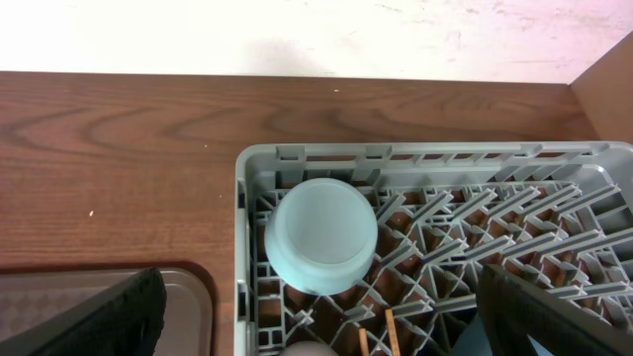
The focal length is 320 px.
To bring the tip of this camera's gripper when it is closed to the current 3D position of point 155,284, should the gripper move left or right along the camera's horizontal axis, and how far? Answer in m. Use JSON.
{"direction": "left", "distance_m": 0.045}

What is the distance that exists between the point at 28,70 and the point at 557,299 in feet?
2.066

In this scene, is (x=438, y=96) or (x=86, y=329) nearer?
(x=86, y=329)

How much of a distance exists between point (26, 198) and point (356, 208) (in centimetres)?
38.3

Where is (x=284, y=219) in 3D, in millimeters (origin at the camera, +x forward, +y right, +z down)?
(300, -27, 40)

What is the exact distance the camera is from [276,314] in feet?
1.107

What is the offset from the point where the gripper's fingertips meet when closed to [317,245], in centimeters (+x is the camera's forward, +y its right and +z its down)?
(19.5, 0.4, 2.8)

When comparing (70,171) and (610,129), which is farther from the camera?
(610,129)

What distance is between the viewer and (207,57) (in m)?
0.466

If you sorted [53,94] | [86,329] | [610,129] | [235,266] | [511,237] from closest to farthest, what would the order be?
[86,329]
[235,266]
[511,237]
[53,94]
[610,129]

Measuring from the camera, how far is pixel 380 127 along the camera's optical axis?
487 mm

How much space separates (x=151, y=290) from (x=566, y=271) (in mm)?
478

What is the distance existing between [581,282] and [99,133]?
0.638 meters

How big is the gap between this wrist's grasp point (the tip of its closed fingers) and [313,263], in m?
0.192

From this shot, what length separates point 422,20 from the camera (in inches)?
17.41

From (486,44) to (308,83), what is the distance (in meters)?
0.281

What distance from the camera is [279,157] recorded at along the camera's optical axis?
0.340 m

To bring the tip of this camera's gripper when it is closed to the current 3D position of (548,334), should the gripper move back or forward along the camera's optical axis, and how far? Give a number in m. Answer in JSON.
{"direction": "back", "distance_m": 0.027}

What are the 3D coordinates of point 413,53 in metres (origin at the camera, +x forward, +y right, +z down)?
(0.493, 0.155, -0.189)

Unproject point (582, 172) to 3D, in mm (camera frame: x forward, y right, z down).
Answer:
(434, 367, -5)

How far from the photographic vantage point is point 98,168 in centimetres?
40.1

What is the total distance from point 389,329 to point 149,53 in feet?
1.542

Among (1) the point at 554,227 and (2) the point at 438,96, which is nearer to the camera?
(1) the point at 554,227

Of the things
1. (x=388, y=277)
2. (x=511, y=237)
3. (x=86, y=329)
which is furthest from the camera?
(x=511, y=237)

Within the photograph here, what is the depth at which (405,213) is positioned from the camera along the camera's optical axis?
16.12 inches

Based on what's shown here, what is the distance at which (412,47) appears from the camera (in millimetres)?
483

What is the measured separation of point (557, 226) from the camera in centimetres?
41.7
